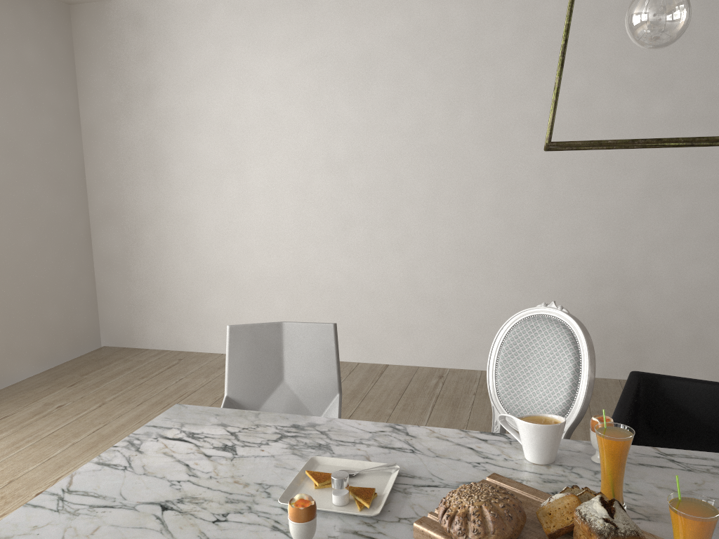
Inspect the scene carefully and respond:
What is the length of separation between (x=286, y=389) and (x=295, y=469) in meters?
0.71

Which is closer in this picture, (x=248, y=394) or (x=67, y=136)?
(x=248, y=394)

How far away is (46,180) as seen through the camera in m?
4.02

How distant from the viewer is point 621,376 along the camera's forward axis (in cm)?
360

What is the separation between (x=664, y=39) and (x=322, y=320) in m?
3.31

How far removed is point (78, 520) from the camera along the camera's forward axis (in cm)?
121

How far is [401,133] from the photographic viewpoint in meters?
3.72

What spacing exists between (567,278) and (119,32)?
3.27 m

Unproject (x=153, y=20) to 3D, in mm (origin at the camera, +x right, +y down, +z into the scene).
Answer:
(-1337, -1615, 4039)

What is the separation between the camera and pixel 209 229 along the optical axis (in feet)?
13.7

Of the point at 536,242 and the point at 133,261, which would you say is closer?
the point at 536,242

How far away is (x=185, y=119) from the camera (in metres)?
4.09

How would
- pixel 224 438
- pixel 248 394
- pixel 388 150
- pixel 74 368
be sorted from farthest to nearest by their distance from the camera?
pixel 74 368 > pixel 388 150 > pixel 248 394 > pixel 224 438

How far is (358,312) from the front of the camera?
398cm

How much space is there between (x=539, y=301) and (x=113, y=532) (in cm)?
294

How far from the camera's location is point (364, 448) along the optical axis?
1491 millimetres

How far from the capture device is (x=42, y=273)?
4.01 m

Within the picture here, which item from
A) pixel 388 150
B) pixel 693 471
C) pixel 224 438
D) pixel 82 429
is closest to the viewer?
pixel 693 471

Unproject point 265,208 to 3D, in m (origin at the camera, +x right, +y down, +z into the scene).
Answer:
(-0.61, -0.40, 4.04)

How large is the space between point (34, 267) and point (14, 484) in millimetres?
1783

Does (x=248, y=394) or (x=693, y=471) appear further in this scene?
(x=248, y=394)

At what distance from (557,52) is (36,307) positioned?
350 cm

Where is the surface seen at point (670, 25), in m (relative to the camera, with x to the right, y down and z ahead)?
(0.44, -0.34, 0.87)
